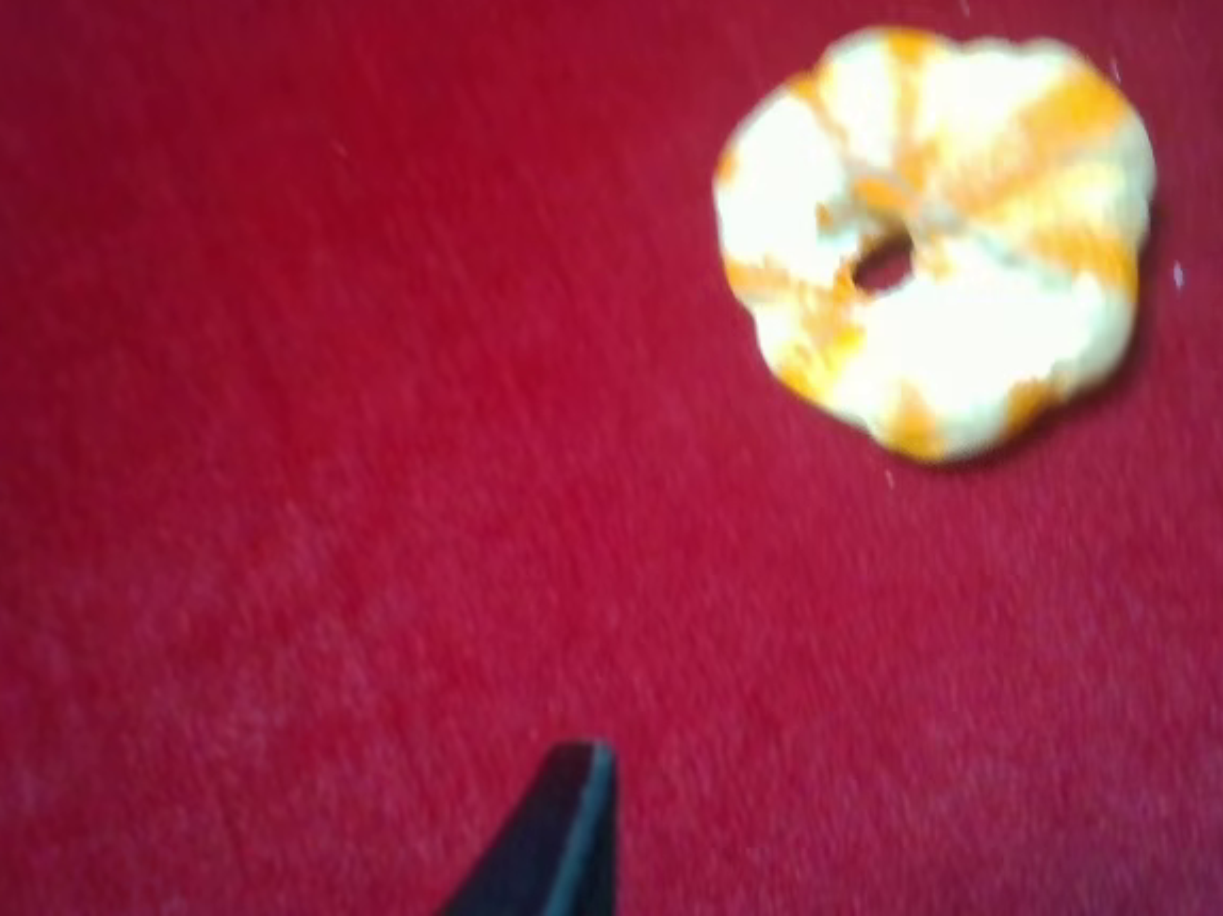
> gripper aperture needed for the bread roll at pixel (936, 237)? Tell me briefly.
The width of the bread roll at pixel (936, 237) is 4.1 in.
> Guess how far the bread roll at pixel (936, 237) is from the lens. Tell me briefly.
The distance between the lens and the bread roll at pixel (936, 237) is 12.6 in.
